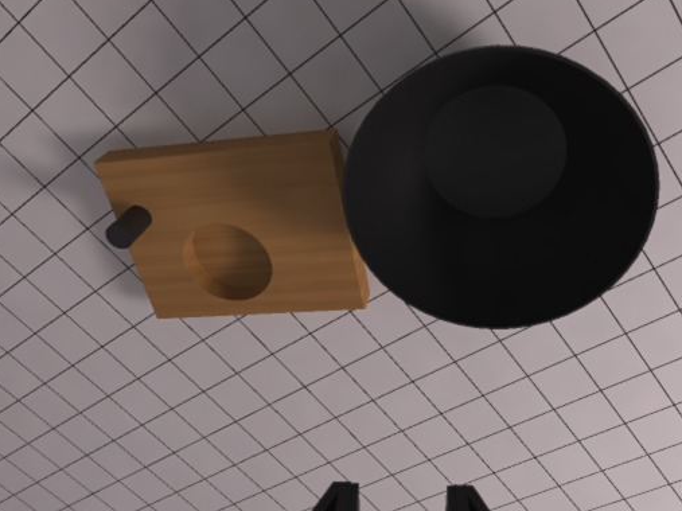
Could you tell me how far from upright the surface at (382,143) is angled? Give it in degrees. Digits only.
30
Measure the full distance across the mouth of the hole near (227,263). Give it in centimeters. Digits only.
3.9
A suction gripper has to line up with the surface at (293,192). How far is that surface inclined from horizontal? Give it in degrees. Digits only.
0
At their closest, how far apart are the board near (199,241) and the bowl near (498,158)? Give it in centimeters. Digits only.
2.3
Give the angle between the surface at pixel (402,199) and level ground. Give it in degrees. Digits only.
55
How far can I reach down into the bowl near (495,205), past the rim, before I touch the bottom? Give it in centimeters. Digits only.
4.1
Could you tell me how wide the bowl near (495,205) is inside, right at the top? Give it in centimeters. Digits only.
9.6
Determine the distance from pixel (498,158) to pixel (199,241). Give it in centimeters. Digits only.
13.4
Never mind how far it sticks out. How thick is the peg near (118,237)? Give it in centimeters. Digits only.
1.1
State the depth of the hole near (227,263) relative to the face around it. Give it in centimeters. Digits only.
1.0
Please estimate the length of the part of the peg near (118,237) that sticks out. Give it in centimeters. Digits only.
1.7
